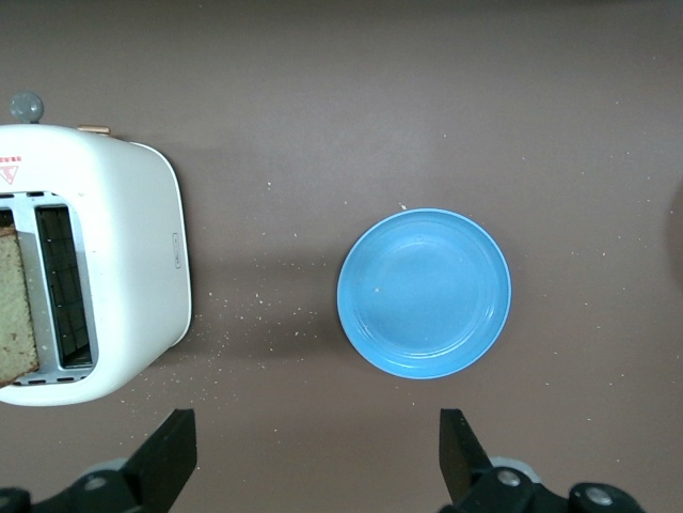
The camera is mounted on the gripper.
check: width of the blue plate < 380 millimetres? Yes.
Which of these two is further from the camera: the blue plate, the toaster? The blue plate.
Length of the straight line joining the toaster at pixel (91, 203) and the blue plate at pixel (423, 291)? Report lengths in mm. Around 343 millimetres.
